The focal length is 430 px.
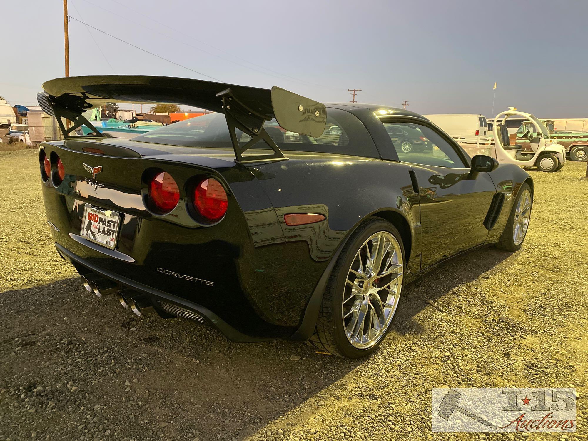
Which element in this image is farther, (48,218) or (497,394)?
(48,218)

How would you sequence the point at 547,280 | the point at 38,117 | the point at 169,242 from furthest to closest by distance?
the point at 38,117 > the point at 547,280 > the point at 169,242

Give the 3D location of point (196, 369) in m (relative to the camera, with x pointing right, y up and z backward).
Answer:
(-0.48, -0.74, -2.13)

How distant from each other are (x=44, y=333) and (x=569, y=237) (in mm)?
5280

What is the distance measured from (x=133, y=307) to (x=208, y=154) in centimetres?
76

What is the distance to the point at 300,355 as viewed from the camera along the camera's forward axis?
2.32 metres

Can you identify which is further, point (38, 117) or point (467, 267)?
point (38, 117)

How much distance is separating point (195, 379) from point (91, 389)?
1.48 feet

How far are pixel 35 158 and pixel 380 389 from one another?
566 inches

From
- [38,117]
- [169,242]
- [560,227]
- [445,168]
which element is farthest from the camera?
[38,117]

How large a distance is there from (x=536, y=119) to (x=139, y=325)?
14994 mm

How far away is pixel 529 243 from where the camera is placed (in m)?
4.66

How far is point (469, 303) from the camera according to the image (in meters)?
3.04

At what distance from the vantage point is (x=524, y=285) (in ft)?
11.2

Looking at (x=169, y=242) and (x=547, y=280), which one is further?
(x=547, y=280)

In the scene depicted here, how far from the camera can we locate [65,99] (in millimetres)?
2359

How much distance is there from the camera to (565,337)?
2580 mm

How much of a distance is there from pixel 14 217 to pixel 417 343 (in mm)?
4774

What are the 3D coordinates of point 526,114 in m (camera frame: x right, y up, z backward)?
(7.14, 3.24, -13.20)

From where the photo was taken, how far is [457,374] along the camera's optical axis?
2168 mm

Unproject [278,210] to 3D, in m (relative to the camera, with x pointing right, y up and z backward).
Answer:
(-0.06, 0.04, -1.72)

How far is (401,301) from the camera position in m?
2.54

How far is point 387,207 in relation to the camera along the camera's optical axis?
2.24 metres
